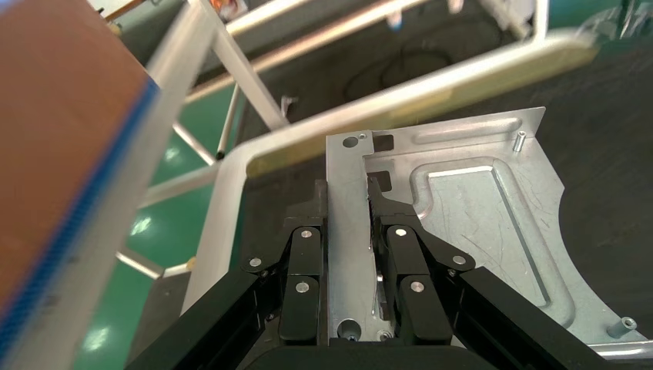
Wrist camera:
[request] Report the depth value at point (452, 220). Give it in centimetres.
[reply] It's roughly 17.8 centimetres from the lens.
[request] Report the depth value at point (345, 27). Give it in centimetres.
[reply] It's roughly 80.7 centimetres from the lens.
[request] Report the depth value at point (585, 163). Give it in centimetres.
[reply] It's roughly 29.3 centimetres from the lens.
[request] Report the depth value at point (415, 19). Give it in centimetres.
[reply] It's roughly 132.9 centimetres from the lens.
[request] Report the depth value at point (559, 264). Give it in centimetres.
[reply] It's roughly 15.6 centimetres from the lens.
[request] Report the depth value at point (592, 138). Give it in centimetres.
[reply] It's roughly 30.4 centimetres from the lens.
